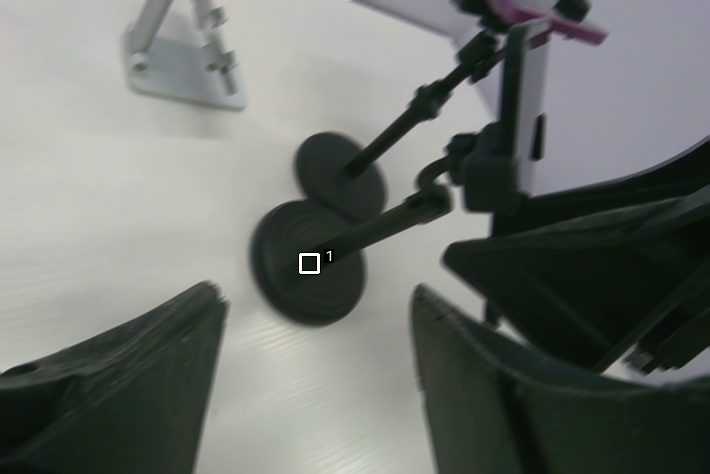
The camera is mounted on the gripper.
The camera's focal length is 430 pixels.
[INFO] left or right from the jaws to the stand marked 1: left
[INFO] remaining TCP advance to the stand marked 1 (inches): 5.3
